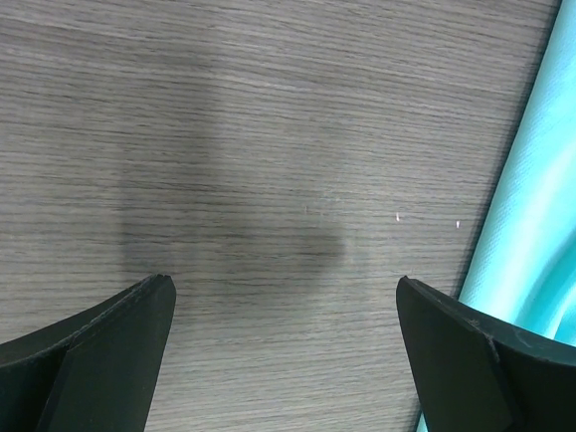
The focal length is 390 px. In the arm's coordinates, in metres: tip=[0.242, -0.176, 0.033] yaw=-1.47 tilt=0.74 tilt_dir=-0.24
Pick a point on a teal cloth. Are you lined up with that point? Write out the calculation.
Teal cloth: pixel (538, 276)
Where the gripper would land if lowered vertically: (270, 274)
Offset right in the picture ~ 0.140 m
Offset up in the picture ~ -0.009 m
Picture right, in the arm's axes = (cos(yaw), sin(yaw)) = (cos(-1.47), sin(-1.47)) = (0.101, -0.995)
Picture up, in the arm's axes = (-sin(yaw), cos(yaw)) = (0.995, 0.101)
Move = offset right * picture right + offset up * picture up = 0.140 * (0.101, -0.995) + (-0.009) * (0.995, 0.101) = (0.005, -0.140) m
Goal = tip + move = (0.242, -0.176) + (0.005, -0.140) = (0.247, -0.316) m
Length of the move = sqrt(0.005**2 + (-0.140)**2) = 0.140 m
Lined up (within 0.02 m)? 0.140 >= 0.02, so no
